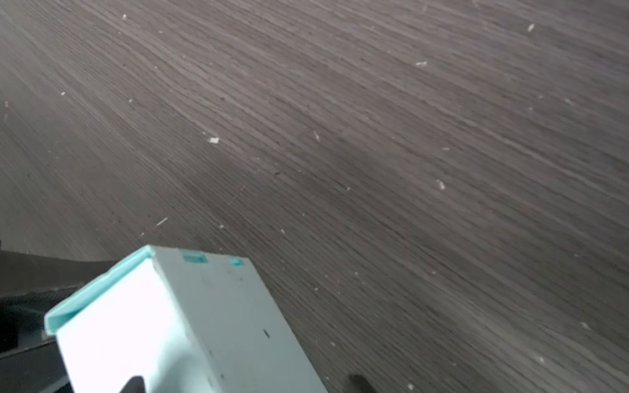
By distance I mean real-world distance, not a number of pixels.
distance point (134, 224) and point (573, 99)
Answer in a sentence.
I get 22.9 cm.
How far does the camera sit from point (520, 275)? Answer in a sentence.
The depth is 16.8 cm.
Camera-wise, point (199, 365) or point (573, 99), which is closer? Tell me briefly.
Point (199, 365), it seems.
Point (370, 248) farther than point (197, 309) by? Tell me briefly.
Around 7.5 cm, I think.
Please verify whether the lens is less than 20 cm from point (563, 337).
Yes.
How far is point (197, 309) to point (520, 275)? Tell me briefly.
13.0 cm or so.
